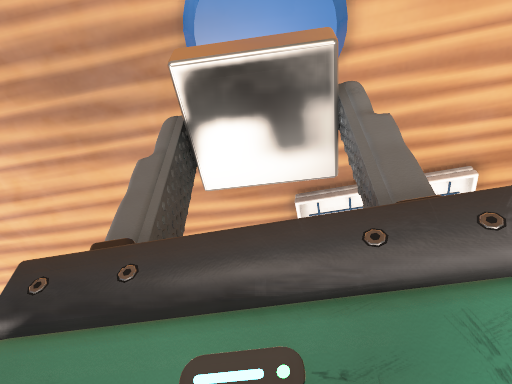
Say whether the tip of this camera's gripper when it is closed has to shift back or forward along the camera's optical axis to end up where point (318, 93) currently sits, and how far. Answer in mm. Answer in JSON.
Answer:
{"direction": "back", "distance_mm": 23}

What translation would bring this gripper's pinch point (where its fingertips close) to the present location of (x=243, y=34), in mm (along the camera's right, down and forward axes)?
(-11, -73, 87)

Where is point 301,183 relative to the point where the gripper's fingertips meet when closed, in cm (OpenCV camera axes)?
(4.0, 2.3, 19.1)

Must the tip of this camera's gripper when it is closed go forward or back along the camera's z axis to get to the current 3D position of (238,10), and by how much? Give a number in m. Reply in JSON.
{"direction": "forward", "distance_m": 0.077}

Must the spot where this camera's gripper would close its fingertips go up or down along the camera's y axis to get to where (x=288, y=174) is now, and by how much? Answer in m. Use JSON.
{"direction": "down", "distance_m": 0.023}

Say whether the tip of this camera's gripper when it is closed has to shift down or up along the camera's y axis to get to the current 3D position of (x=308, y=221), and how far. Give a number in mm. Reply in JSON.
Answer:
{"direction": "down", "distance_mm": 37}

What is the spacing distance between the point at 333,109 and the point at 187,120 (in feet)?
0.18

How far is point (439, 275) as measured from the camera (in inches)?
2.47

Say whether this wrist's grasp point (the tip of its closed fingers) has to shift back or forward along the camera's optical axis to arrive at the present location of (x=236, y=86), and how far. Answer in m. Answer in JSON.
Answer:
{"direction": "back", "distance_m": 0.025}

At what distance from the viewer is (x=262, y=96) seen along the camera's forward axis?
13.9 centimetres

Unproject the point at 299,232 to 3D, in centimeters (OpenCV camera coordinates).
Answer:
(0.9, 0.8, 7.7)

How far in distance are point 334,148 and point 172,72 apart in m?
0.07

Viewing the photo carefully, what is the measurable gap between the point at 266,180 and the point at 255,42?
5.7 centimetres

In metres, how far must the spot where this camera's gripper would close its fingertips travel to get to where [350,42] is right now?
0.15

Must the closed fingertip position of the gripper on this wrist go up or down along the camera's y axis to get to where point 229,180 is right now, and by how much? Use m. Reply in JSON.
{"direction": "down", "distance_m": 0.026}

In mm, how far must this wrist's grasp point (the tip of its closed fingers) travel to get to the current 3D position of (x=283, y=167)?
22

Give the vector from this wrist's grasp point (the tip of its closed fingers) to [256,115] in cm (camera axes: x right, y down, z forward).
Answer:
(-0.3, 0.2, -1.8)

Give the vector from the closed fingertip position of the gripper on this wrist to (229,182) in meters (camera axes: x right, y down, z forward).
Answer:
(-0.015, 0.027, 0.003)

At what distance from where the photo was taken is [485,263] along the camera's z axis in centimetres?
6.3

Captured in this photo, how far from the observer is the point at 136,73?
11.19 inches
